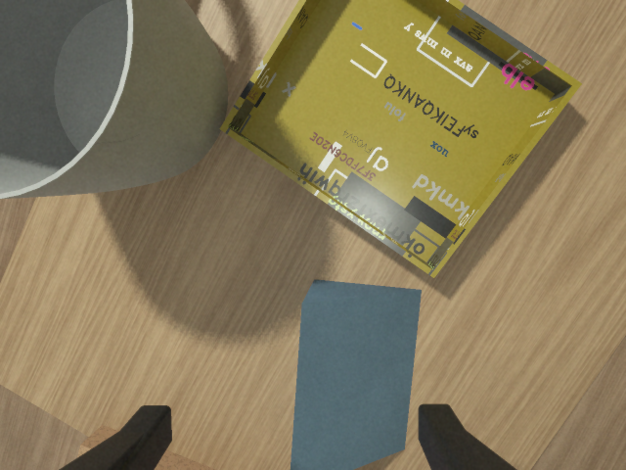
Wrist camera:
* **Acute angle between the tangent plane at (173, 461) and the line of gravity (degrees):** 0 deg
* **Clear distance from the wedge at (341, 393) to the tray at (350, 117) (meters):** 0.010 m
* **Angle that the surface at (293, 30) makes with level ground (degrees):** 89 deg
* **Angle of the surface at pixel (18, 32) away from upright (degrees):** 5 deg
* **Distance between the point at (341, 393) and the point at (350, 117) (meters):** 0.119 m
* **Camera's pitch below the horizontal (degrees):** 80 deg
